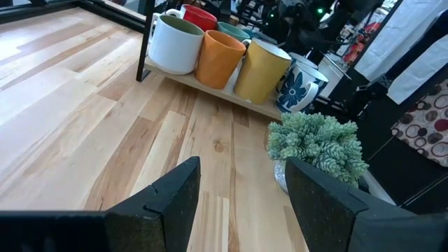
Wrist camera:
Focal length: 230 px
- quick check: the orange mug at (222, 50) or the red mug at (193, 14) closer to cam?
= orange mug
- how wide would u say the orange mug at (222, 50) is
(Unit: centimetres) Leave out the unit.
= 7.7
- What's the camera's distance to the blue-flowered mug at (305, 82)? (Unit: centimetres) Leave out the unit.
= 47.3
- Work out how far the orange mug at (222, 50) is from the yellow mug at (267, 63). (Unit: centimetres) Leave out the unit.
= 9.1
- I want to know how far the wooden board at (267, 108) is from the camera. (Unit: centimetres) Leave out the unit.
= 52.2
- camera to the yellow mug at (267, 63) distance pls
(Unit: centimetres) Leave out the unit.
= 44.7
